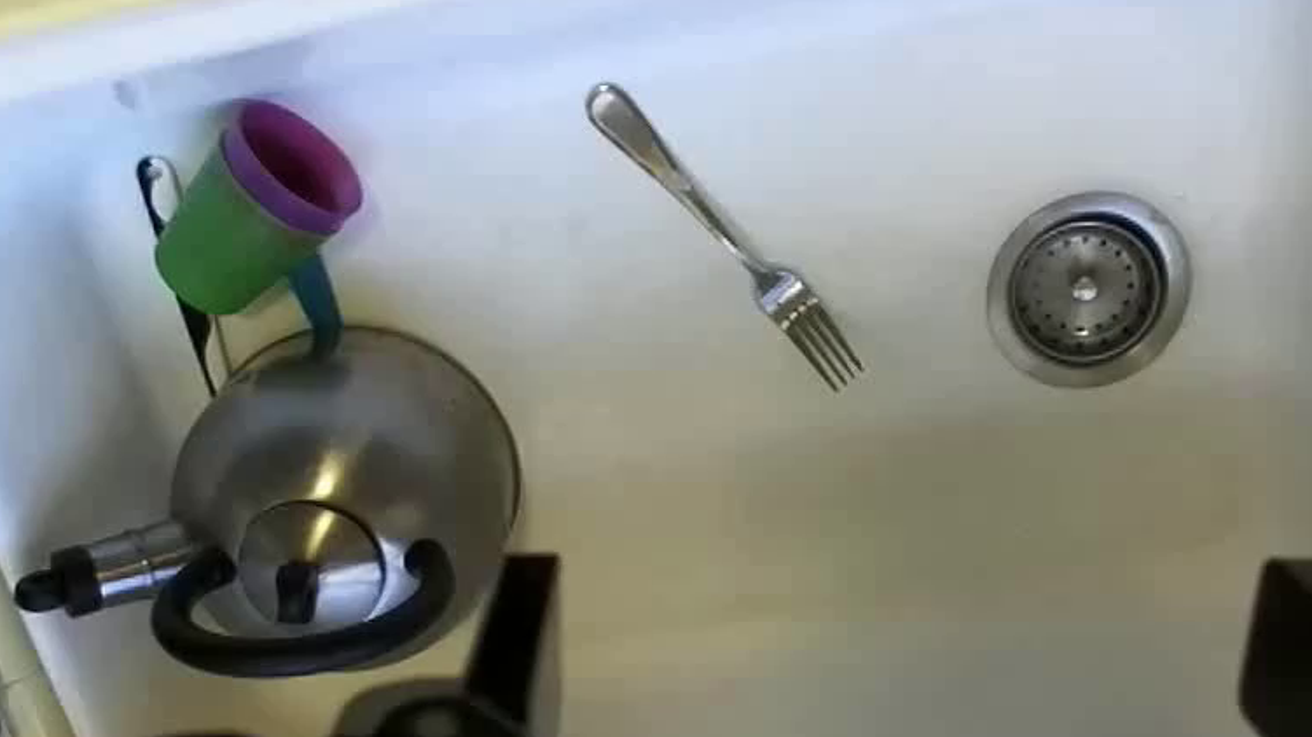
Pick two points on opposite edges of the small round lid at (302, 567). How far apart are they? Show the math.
Actual size ≈ 7.7 cm
Opposite edges: (236, 567), (385, 567)
Size in the image = 385 − 236 = 149 px
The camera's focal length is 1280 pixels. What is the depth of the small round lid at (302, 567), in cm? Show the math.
Depth = focal length × actual size / size in the image = 1280 × 7.7 / 149 = 66.1 cm
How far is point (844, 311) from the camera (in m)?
0.719
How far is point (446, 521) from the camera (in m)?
0.677
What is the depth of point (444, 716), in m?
0.116
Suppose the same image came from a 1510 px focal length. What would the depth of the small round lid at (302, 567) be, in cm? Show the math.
Depth = focal length × actual size / size in the image = 1510 × 7.7 / 149 = 78.0 cm
